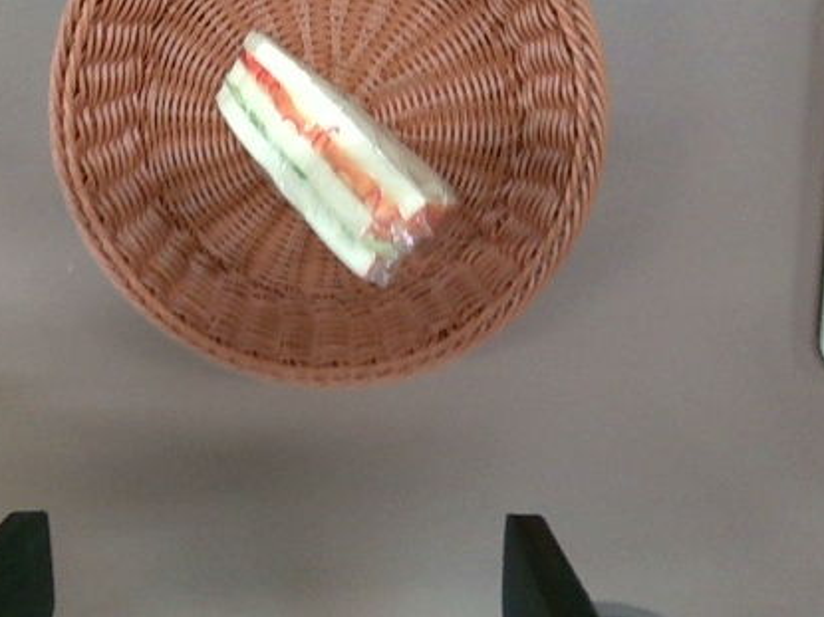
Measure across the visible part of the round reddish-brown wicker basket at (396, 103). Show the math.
True size ≈ 28.7 cm
Edge pixels: (52, 103), (606, 103)
Size in pixels = 606 - 52 = 554 px
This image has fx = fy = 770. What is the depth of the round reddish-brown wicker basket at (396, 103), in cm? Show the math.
Distance from the camera = focal length × true size / size in pixels = 770 × 28.7 / 554 = 39.9 cm
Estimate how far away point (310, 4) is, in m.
0.421
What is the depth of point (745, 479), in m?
0.528
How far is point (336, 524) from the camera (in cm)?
55.3
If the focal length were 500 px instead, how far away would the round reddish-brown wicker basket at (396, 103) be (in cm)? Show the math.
Distance from the camera = focal length × true size / size in pixels = 500 × 28.7 / 554 = 25.9 cm
